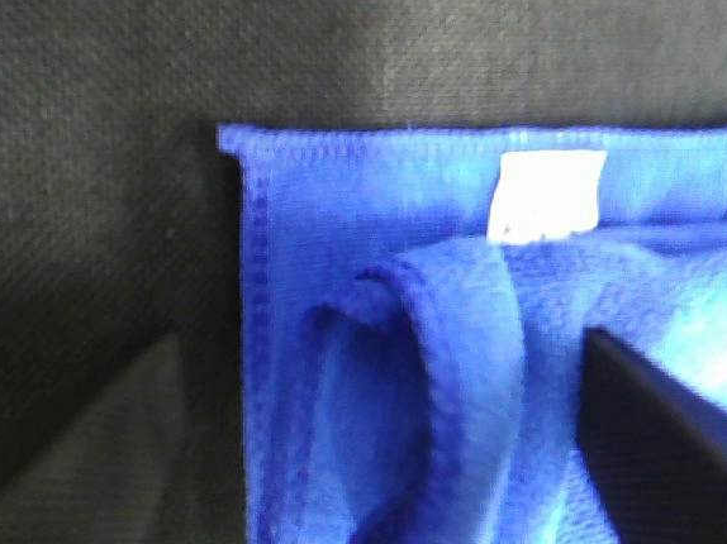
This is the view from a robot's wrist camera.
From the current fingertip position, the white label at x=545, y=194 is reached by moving 3.8 cm right, 2.8 cm up and 2.7 cm forward.
